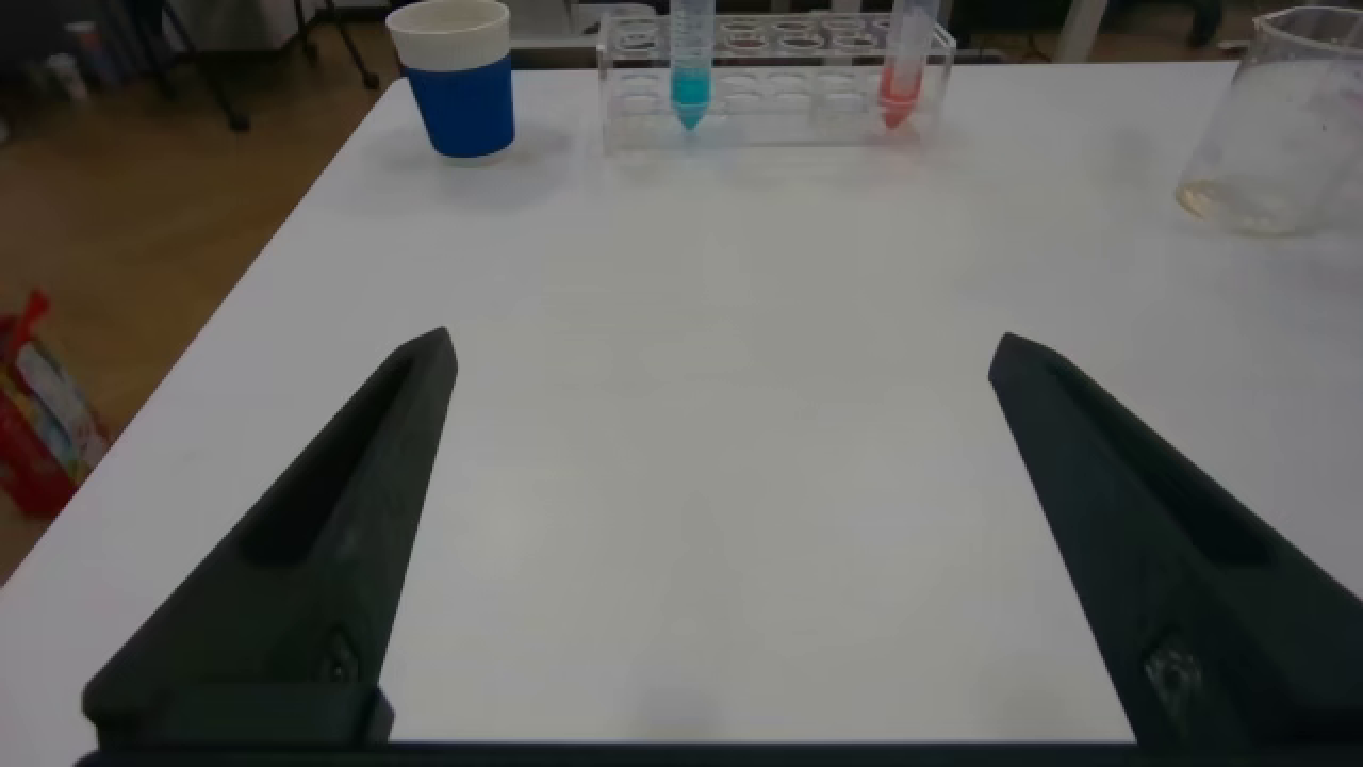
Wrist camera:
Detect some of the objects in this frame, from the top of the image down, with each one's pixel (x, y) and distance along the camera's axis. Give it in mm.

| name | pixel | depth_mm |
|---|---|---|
| tube with red liquid | [912, 30] | 447 |
| blue and white cup | [454, 54] | 422 |
| clear plastic tube rack | [782, 77] | 573 |
| tube with blue liquid | [684, 84] | 474 |
| clear glass beaker | [1285, 135] | 369 |
| red plastic bag | [52, 439] | 1045 |

